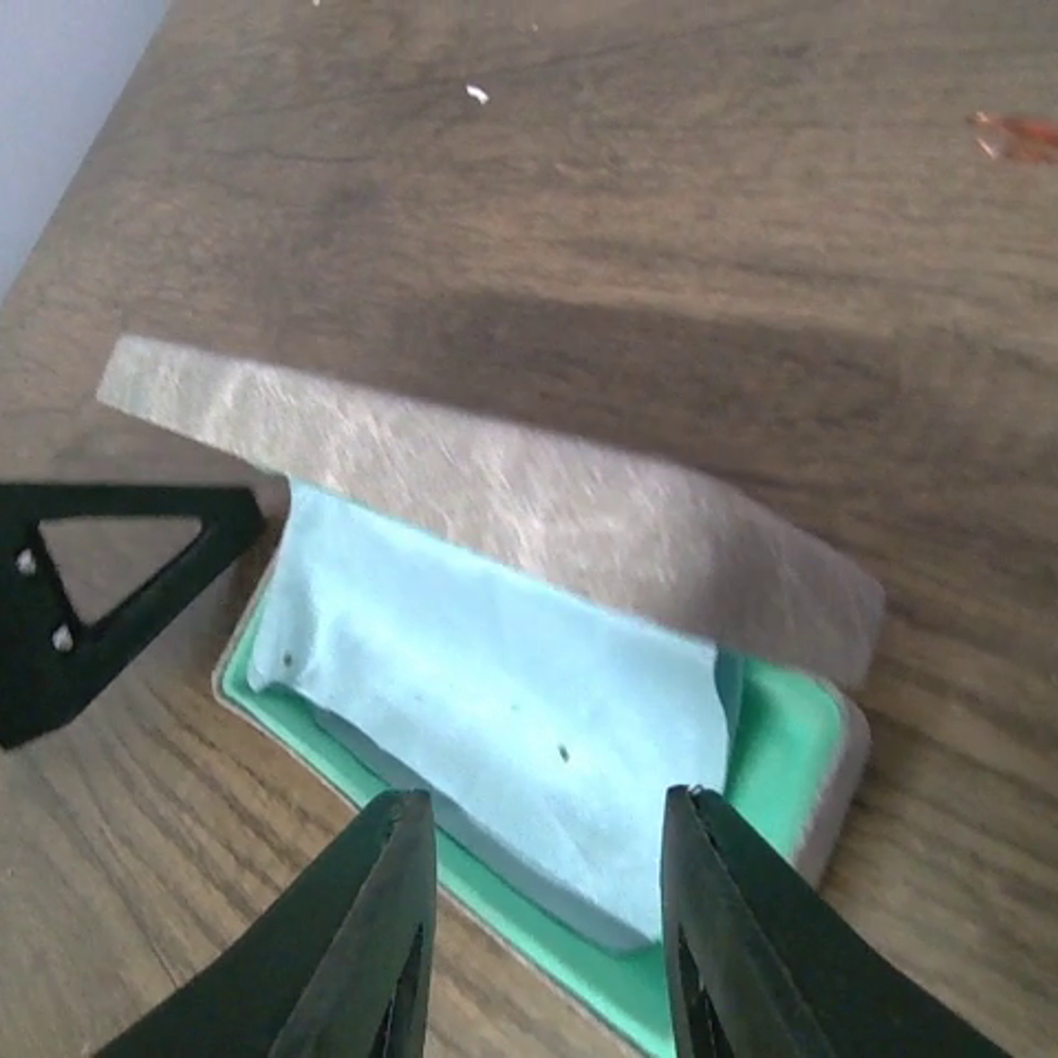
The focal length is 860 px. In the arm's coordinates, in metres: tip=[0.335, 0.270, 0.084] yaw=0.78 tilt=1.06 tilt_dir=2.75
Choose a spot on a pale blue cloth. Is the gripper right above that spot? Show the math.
Pale blue cloth: pixel (545, 710)
Where the gripper would land: (782, 893)
Gap right in the image ≈ -0.040 m
Gap up in the image ≈ 0.035 m
Image right, in the arm's axes = (cos(yaw), sin(yaw)) = (cos(0.78), sin(0.78)) = (0.711, 0.703)
Image up, in the arm's axes = (-sin(yaw), cos(yaw)) = (-0.703, 0.711)
Move = gap right · image right + gap up · image up = -0.040 · (0.711, 0.703) + 0.035 · (-0.703, 0.711) = (-0.053, -0.003) m
New position = tip + move = (0.335, 0.270) + (-0.053, -0.003) = (0.282, 0.267) m
Length of the move = √((-0.053)² + (-0.003)²) = 0.053 m
Lined up (within 0.02 m)? 0.053 ≥ 0.02, so no
